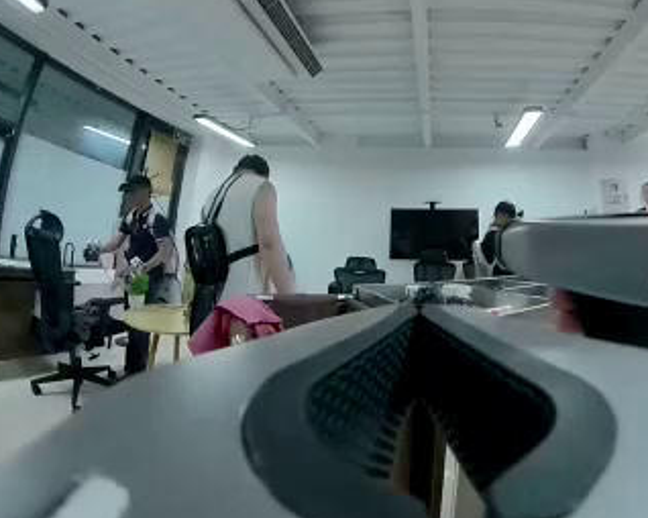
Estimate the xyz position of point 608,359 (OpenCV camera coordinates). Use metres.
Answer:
(0.062, 0.030, 0.055)

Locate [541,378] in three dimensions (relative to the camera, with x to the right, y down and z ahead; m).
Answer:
(0.045, 0.030, 0.060)

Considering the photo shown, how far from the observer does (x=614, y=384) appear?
0.049 m

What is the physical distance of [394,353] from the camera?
0.103m

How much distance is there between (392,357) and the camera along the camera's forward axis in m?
0.103

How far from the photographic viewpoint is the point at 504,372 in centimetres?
7.0

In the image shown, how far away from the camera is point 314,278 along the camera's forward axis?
176.16 inches

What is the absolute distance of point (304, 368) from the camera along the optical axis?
0.080m

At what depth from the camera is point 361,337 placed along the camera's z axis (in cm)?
9.4

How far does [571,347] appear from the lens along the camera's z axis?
6.5 centimetres

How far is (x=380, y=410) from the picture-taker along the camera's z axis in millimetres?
101

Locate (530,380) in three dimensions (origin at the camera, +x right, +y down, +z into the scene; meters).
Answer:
(0.043, 0.030, 0.061)
